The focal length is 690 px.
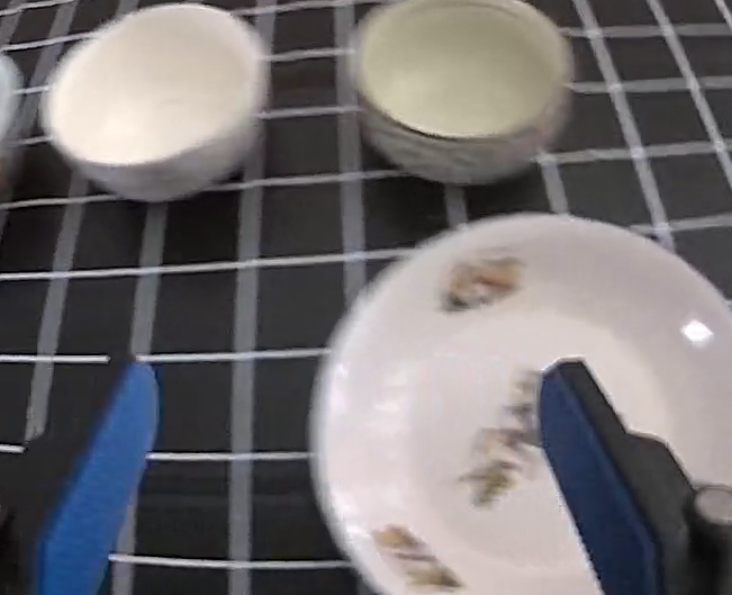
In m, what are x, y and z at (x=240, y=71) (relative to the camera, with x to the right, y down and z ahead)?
(-0.063, -0.112, 0.325)

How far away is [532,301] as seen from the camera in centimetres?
29.6

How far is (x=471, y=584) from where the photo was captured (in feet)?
0.800

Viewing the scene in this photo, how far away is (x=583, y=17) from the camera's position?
38.9 cm

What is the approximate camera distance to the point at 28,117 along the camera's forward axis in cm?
38.8

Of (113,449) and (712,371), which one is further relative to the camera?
(712,371)

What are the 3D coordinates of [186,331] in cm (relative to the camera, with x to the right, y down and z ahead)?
(-8.4, 1.7, 31.5)

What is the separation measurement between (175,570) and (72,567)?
204 mm

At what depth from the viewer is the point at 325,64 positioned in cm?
38.5

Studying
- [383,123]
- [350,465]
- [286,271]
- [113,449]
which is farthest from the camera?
[286,271]

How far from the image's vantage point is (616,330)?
286 millimetres

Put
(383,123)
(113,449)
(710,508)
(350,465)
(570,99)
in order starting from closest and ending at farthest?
(710,508)
(113,449)
(350,465)
(383,123)
(570,99)

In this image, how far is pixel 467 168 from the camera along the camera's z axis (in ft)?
0.980

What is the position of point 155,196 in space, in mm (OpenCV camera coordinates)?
(-101, -47, 318)

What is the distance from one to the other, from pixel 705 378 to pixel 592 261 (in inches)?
2.82

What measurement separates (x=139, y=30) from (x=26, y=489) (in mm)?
317

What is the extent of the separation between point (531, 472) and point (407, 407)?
0.058 meters

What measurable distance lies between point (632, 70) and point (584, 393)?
32.3 centimetres

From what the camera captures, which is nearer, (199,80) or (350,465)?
(350,465)

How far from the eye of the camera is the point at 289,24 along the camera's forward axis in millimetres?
405

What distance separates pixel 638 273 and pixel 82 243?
274 mm

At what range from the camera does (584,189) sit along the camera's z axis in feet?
1.091

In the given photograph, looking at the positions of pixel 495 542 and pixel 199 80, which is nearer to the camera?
pixel 495 542
